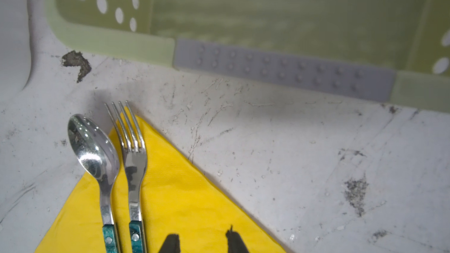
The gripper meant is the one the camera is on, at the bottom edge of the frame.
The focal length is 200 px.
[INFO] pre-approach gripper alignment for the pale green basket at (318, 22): right: 3 in, up: 3 in
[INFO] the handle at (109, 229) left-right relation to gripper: left
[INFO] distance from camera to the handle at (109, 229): 7 in
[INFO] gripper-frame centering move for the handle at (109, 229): left: 3 in, down: 3 in
